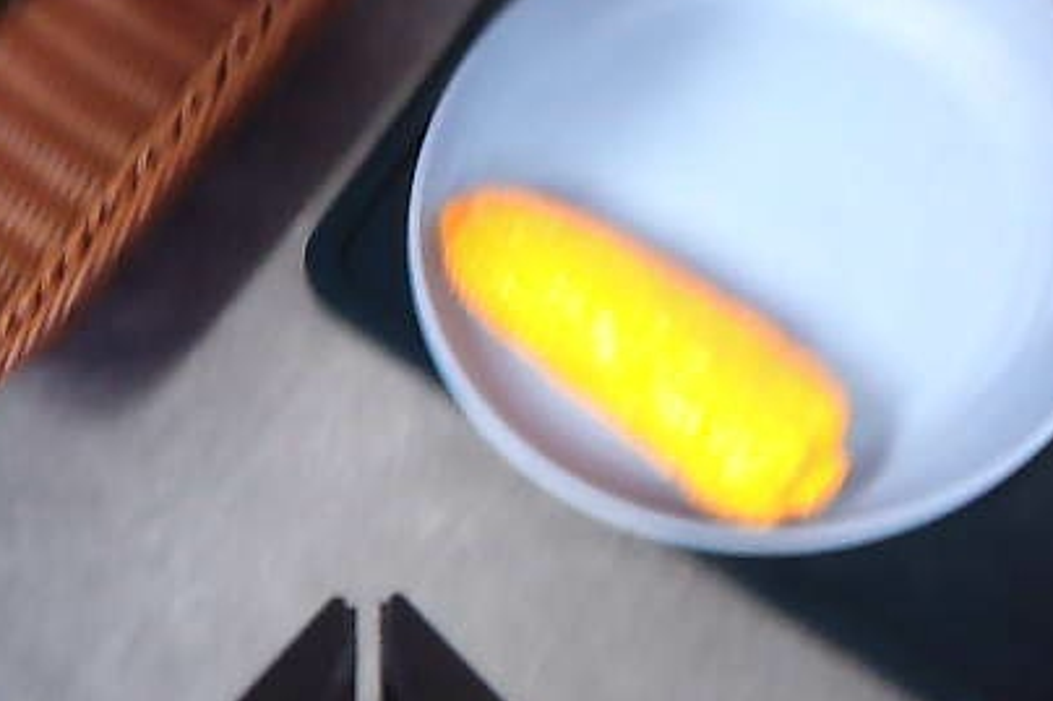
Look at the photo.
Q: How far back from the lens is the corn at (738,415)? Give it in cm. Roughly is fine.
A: ~30 cm
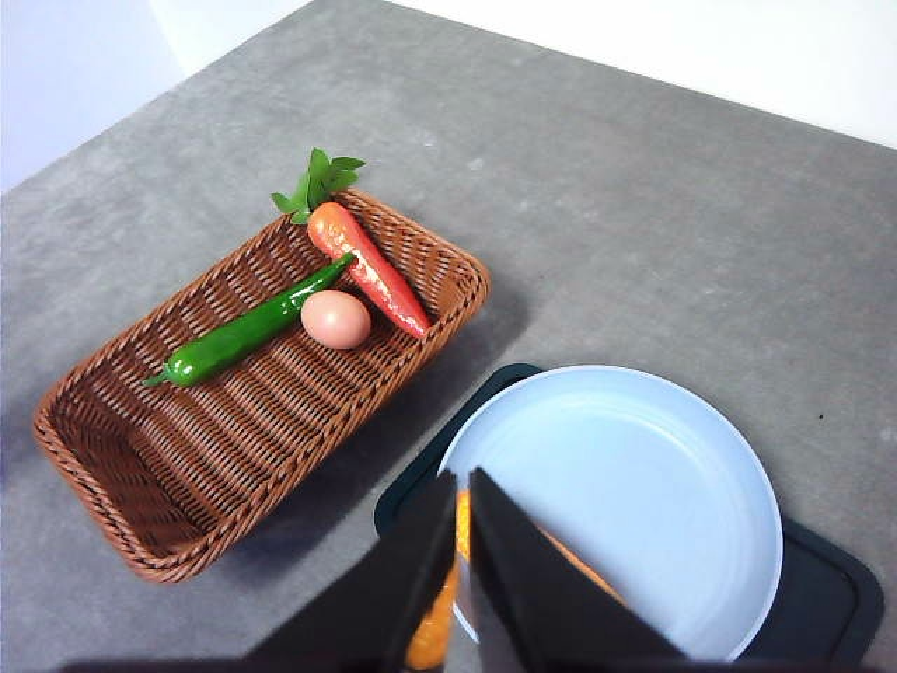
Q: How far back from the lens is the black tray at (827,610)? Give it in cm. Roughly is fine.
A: ~35 cm
